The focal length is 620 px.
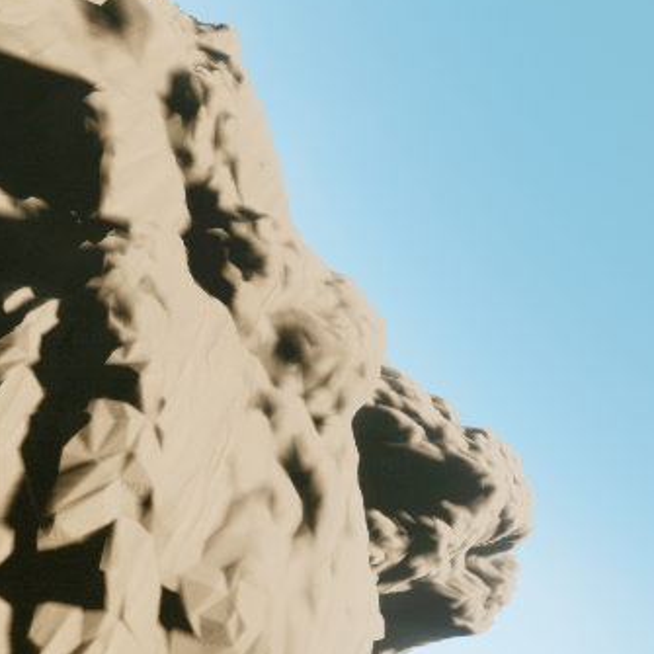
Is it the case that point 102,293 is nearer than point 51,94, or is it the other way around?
point 102,293

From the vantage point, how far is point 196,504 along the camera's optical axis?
20.8 m

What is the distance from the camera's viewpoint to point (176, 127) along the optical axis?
3420 cm

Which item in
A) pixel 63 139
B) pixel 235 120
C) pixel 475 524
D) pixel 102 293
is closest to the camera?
pixel 102 293

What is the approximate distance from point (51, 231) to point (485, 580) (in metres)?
45.4

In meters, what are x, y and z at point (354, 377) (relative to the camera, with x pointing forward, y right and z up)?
(32.65, 1.53, -2.78)

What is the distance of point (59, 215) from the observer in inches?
1040

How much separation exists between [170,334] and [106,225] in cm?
639

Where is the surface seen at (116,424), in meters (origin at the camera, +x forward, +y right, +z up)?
(19.25, -6.18, -3.01)

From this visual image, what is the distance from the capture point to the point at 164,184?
100 ft

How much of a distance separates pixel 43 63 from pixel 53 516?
20.6 metres

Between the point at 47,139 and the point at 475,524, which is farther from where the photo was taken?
the point at 475,524

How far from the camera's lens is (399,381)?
47.7 meters

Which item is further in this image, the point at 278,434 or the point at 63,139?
the point at 63,139

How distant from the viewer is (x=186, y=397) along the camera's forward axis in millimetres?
22274

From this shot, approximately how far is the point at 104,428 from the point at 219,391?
21.9ft

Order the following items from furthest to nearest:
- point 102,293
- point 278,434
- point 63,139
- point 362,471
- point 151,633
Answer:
point 362,471, point 63,139, point 278,434, point 102,293, point 151,633

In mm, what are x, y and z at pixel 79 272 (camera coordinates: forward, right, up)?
(23646, -8663, 1793)

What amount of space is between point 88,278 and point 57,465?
7.78 m

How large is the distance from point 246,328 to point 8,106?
41.8 feet

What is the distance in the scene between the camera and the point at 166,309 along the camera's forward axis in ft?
80.0

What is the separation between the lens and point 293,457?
86.2 ft

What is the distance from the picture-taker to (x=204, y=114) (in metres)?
35.0
